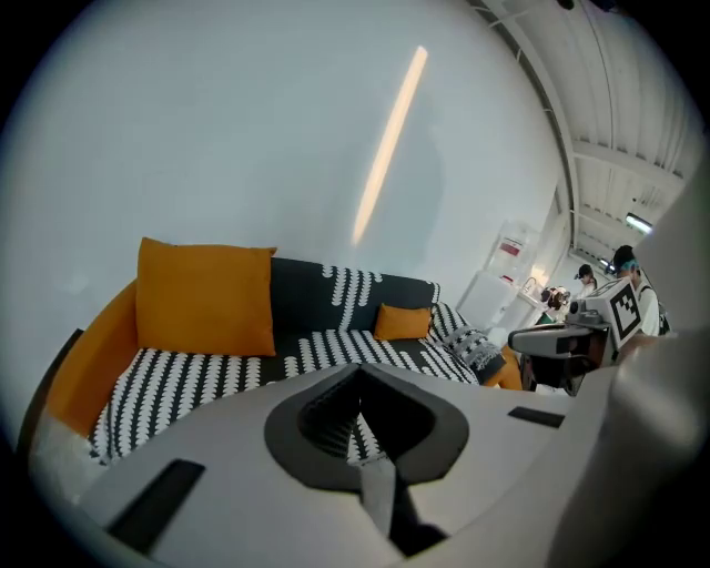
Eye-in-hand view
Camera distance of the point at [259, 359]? ~508mm.
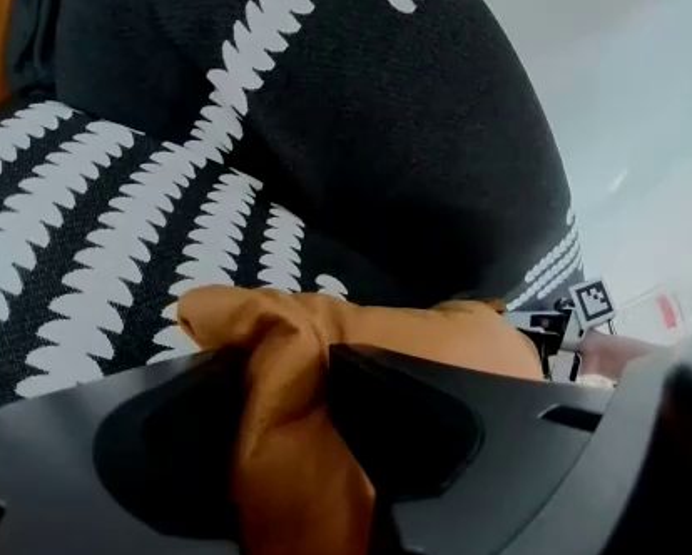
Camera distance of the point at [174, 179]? ~159mm.
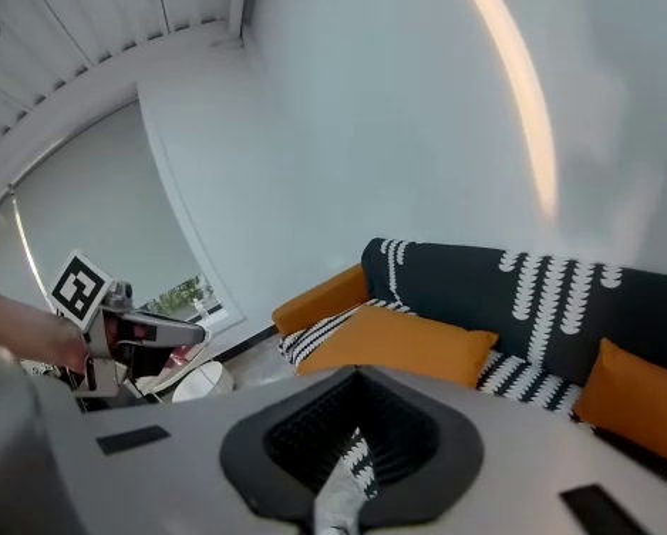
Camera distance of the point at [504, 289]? ~472mm.
